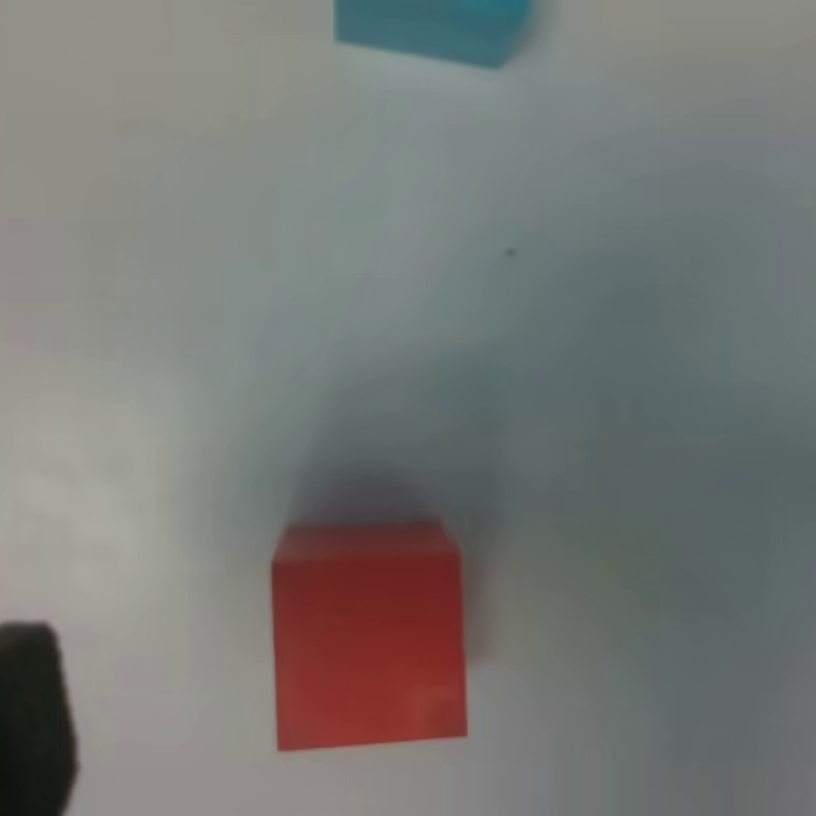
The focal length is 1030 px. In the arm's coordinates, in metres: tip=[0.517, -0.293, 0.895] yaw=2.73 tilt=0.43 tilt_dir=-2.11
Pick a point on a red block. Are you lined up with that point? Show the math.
Red block: pixel (368, 638)
Where the gripper would land: (415, 567)
Offset right in the picture ~ -0.009 m
Offset up in the picture ~ -0.015 m
Picture right, in the arm's axes = (cos(yaw), sin(yaw)) = (cos(2.73), sin(2.73)) = (-0.916, 0.400)
Picture up, in the arm's axes = (-sin(yaw), cos(yaw)) = (-0.400, -0.916)
Move = offset right * picture right + offset up * picture up = -0.009 * (-0.916, 0.400) + (-0.015) * (-0.400, -0.916) = (0.014, 0.010) m
Target = tip + move = (0.517, -0.293) + (0.014, 0.010) = (0.531, -0.283) m
Length of the move = sqrt(0.014**2 + 0.010**2) = 0.017 m
Lined up (within 0.02 m)? 0.017 < 0.02, so yes
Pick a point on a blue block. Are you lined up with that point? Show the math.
Blue block: pixel (478, 33)
Where the gripper would land: (415, 567)
Offset right in the picture ~ 0.015 m
Offset up in the picture ~ 0.117 m
Picture right, in the arm's axes = (cos(yaw), sin(yaw)) = (cos(2.73), sin(2.73)) = (-0.916, 0.400)
Picture up, in the arm's axes = (-sin(yaw), cos(yaw)) = (-0.400, -0.916)
Move = offset right * picture right + offset up * picture up = 0.015 * (-0.916, 0.400) + 0.117 * (-0.400, -0.916) = (-0.061, -0.101) m
Target = tip + move = (0.517, -0.293) + (-0.061, -0.101) = (0.456, -0.394) m
Length of the move = sqrt((-0.061)**2 + (-0.101)**2) = 0.118 m
Lined up (within 0.02 m)? 0.118 >= 0.02, so no
